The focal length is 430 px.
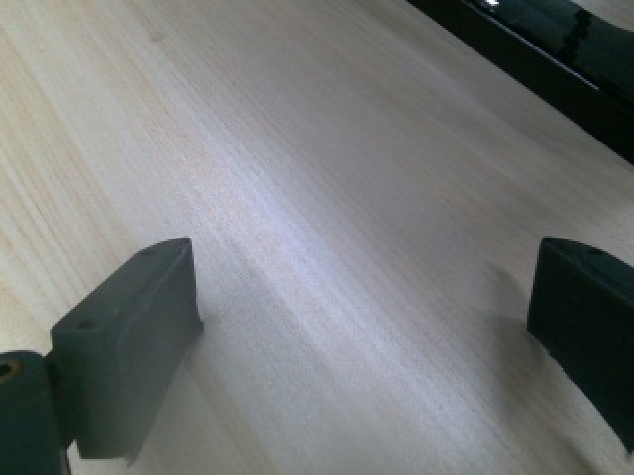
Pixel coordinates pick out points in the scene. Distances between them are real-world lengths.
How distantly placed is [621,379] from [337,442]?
54 millimetres

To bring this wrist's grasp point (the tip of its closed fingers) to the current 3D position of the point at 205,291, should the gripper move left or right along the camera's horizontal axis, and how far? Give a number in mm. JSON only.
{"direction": "left", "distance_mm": 39}

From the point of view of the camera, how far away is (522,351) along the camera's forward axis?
0.097m

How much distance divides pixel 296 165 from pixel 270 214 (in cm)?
1.8

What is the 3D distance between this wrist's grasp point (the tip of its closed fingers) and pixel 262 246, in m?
0.025

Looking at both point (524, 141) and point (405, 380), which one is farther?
point (524, 141)

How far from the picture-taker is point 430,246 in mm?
111

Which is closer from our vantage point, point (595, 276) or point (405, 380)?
point (595, 276)

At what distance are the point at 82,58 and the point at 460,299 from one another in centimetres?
14.8

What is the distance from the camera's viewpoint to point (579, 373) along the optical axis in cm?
7.5

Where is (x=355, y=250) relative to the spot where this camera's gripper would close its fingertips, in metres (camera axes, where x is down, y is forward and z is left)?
(-0.003, -0.001, 0.001)

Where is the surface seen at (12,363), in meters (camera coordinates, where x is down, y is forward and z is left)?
(0.016, 0.056, 0.039)

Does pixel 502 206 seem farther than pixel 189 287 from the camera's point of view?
Yes

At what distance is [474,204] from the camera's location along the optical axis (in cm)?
11.6

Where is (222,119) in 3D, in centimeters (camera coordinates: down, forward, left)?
(-3.7, 13.4, 2.9)

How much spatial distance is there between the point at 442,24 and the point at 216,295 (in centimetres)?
12.2

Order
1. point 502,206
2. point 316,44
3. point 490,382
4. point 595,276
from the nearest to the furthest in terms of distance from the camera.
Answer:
point 595,276 → point 490,382 → point 502,206 → point 316,44

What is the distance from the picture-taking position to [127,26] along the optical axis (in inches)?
6.23

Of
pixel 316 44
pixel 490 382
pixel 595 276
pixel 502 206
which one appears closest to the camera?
pixel 595 276

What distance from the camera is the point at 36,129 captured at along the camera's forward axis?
0.136m

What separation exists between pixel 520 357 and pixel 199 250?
0.082 m

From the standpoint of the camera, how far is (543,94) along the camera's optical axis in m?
0.132

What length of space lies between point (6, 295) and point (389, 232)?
98 mm

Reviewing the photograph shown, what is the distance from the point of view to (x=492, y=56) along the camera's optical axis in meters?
0.140

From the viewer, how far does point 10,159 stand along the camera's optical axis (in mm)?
130

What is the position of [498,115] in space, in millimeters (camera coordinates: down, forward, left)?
(-37, 131, -56)

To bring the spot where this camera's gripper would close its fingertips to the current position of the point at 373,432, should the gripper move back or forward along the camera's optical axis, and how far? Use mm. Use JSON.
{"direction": "back", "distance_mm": 22}
